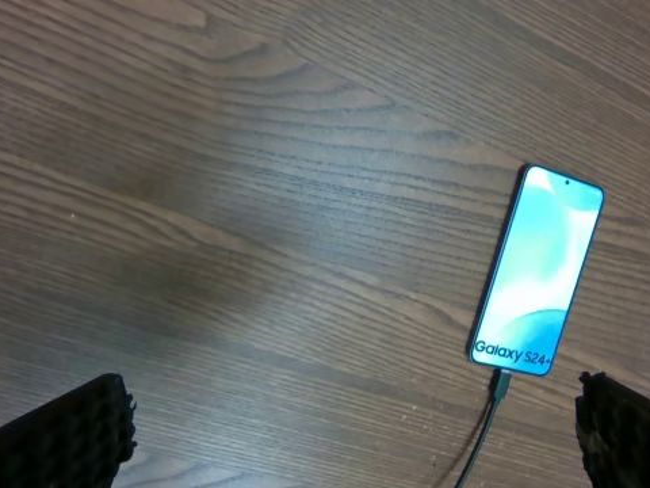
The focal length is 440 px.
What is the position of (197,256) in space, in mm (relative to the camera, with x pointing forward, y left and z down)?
(292, 83, 8)

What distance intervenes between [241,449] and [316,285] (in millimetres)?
129

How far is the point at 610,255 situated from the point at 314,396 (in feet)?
0.875

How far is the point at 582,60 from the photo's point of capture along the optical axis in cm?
32.8

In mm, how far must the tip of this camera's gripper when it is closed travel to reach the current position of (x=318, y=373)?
231

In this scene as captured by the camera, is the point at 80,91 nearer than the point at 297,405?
Yes

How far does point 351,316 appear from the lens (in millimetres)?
317

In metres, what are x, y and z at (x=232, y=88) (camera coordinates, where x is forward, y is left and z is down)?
(0.282, 0.059, -0.099)

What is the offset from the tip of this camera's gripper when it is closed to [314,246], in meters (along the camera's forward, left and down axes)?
(0.210, 0.010, -0.032)

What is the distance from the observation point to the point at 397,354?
0.328 metres

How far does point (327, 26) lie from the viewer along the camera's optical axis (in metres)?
0.289

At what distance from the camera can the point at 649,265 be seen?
0.364 metres

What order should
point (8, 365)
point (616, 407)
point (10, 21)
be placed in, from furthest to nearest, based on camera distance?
point (8, 365) → point (10, 21) → point (616, 407)

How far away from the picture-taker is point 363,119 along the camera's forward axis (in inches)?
11.86

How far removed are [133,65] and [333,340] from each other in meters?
0.221

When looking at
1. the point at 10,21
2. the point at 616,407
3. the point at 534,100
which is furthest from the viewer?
the point at 534,100

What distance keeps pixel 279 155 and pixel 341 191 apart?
0.049m

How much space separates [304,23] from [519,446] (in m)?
0.368

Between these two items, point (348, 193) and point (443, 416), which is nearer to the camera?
point (348, 193)

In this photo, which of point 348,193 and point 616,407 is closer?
point 616,407

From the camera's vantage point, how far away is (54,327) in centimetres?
28.1

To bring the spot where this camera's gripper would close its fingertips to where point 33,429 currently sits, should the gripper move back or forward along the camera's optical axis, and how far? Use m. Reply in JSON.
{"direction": "back", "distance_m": 0.026}

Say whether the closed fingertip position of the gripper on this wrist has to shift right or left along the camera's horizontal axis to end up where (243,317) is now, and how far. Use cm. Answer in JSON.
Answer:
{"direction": "left", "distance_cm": 5.8}

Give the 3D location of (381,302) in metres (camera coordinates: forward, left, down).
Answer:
(0.320, -0.041, 0.043)

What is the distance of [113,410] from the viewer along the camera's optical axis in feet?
0.292

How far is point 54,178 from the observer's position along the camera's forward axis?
0.270 metres

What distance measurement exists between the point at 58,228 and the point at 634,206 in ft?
1.404
